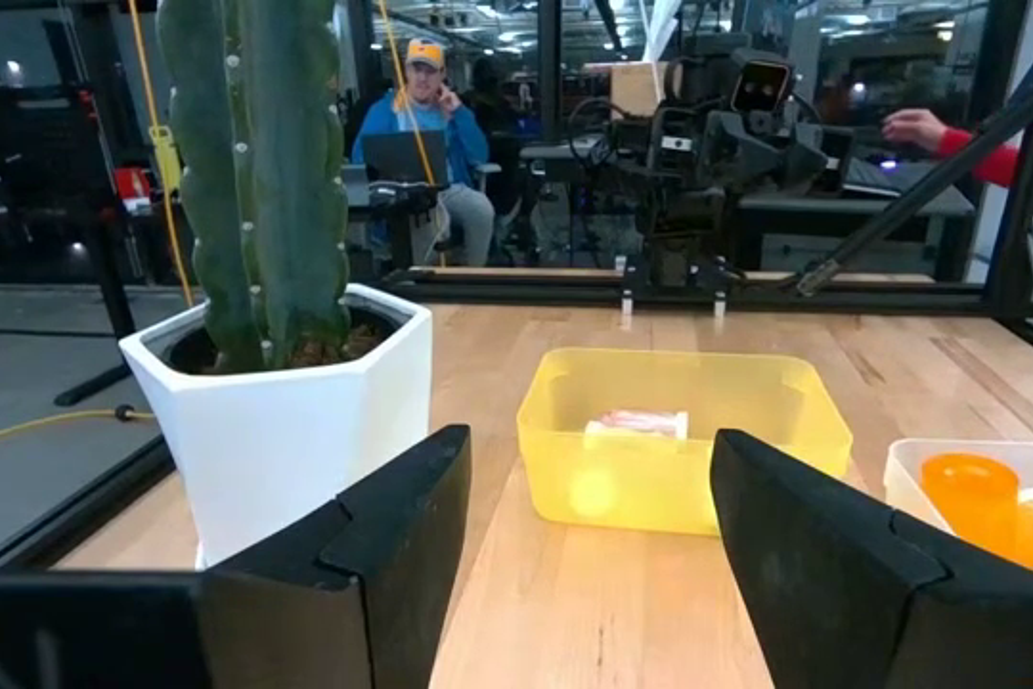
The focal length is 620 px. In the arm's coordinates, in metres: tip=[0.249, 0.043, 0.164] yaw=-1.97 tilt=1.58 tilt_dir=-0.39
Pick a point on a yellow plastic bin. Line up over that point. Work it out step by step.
Yellow plastic bin: at (628, 481)
Where the gripper would land: below the picture
Error right in the picture ≈ 0.039 m
Error up in the picture ≈ 0.215 m
Picture right, in the arm's axes = (cos(yaw), sin(yaw)) = (cos(-1.97), sin(-1.97)) = (-0.389, -0.921)
Picture up, in the arm's axes = (-sin(yaw), cos(yaw)) = (0.921, -0.389)
Move = error right × picture right + error up × picture up = 0.039 × (-0.389, -0.921) + 0.215 × (0.921, -0.389) = (0.183, -0.120) m
New position = tip + move = (0.249, 0.043) + (0.183, -0.120) = (0.432, -0.077) m
Length of the move = √(0.183² + (-0.120)²) = 0.219 m
Lined up to begin with (within 0.02 m)? 0.219 ≥ 0.02, so no
